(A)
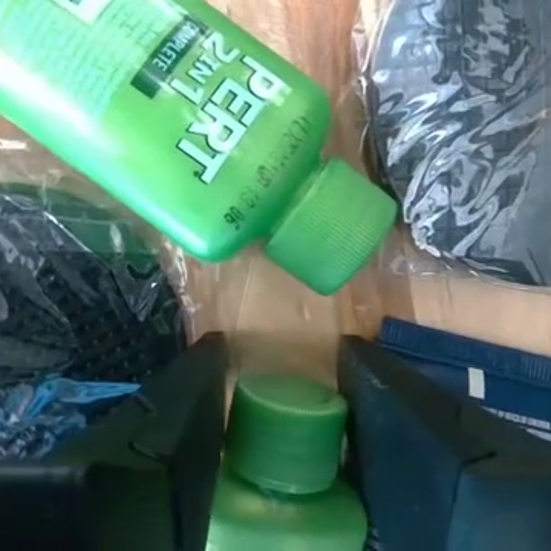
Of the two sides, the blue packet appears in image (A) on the right.
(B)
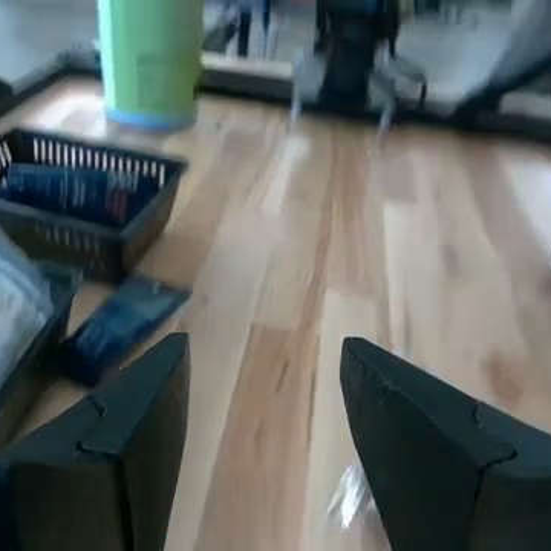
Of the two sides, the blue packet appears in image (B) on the left.
